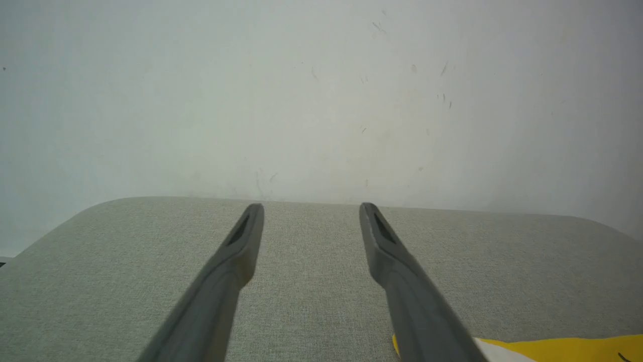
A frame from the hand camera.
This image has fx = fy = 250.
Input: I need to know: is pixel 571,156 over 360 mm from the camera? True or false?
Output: true
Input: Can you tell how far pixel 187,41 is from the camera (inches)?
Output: Roughly 18.4 in.
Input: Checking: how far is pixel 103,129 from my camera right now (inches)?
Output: 20.9 in from the camera.
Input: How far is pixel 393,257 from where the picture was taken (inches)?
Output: Maybe 2.9 in.
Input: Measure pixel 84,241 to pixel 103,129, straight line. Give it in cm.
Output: I'd say 32.6 cm.
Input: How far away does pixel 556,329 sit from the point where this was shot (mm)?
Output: Approximately 236 mm.
